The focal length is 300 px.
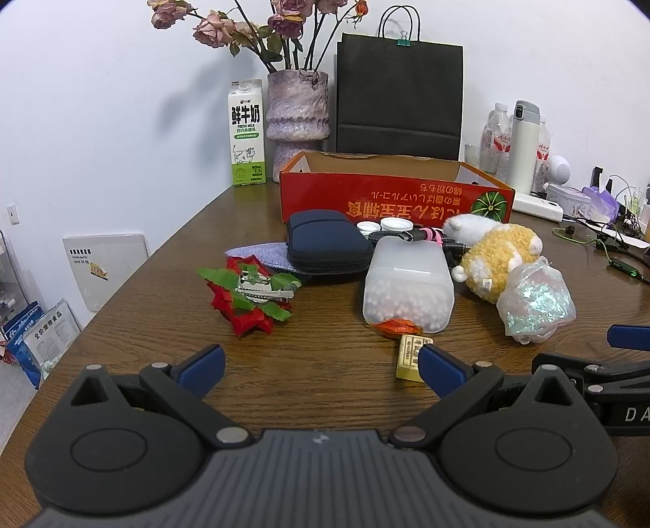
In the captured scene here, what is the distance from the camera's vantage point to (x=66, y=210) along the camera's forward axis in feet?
2.543

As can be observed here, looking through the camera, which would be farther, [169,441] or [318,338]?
[318,338]

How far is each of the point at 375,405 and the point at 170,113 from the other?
804mm

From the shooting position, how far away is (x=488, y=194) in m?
0.360

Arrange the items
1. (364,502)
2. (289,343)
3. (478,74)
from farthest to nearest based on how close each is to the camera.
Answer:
1. (478,74)
2. (289,343)
3. (364,502)

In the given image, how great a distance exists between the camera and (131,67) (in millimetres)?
564

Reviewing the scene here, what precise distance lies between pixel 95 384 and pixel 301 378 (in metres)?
0.126

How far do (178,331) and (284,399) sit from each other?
0.106 m

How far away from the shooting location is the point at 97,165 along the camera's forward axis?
70.2 cm

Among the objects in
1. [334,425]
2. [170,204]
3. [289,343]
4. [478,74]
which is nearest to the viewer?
[334,425]

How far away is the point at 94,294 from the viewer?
3.063 feet

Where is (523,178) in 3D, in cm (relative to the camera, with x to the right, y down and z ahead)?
(43.7, -20.2, 53.0)

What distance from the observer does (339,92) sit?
0.517 m

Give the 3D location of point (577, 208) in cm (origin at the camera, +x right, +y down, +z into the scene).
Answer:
(55.9, -13.8, 47.6)

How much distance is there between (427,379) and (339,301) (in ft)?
0.431

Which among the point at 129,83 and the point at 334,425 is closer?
the point at 334,425

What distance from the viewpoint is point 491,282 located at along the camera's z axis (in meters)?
0.224

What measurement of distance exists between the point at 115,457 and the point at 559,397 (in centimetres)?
12.0

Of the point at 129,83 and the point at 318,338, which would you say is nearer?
the point at 318,338

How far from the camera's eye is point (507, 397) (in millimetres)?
80

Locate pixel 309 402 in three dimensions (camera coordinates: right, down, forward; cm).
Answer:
(-0.7, 7.5, 16.3)

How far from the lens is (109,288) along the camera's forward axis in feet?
2.987

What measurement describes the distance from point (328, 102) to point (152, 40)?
52.6 centimetres
